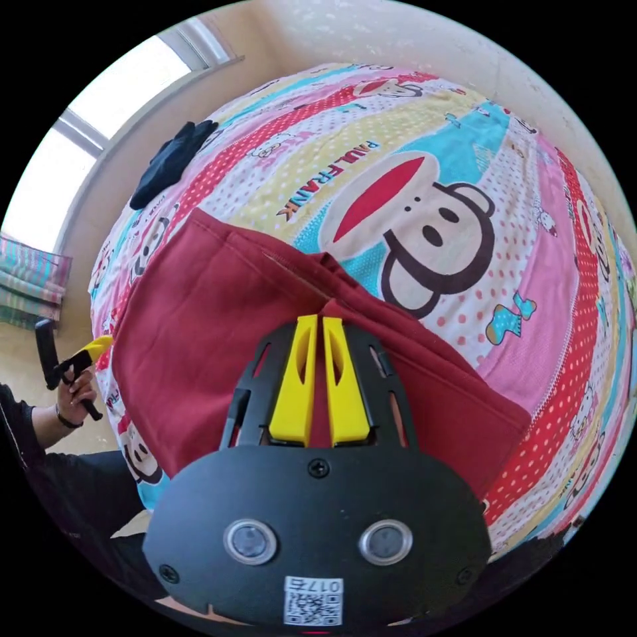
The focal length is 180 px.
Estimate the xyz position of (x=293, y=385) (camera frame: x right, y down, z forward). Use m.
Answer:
(-0.010, 0.026, 0.076)

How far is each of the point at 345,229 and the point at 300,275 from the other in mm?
62

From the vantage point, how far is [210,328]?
0.17 m

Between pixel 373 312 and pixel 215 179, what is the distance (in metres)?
0.34

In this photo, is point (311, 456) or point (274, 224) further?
point (274, 224)

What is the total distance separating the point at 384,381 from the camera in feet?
0.25

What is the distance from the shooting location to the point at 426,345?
0.417 ft

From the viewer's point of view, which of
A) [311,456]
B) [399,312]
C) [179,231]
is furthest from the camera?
[179,231]

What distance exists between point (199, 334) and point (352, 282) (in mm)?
162

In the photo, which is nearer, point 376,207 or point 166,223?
point 376,207

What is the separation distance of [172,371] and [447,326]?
0.943 feet

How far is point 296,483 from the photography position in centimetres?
4.0

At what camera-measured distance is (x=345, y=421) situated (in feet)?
0.21

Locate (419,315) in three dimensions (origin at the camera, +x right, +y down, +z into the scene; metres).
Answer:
(0.085, -0.008, 0.143)

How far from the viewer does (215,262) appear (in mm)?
182

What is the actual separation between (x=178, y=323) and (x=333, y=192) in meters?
0.23

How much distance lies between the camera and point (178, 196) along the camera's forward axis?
265 millimetres

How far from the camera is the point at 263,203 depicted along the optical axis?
192 mm

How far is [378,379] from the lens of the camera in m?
0.08

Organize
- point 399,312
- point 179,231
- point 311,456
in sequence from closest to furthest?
1. point 311,456
2. point 399,312
3. point 179,231

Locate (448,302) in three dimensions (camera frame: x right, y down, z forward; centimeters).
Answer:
(11.3, -2.0, 13.6)
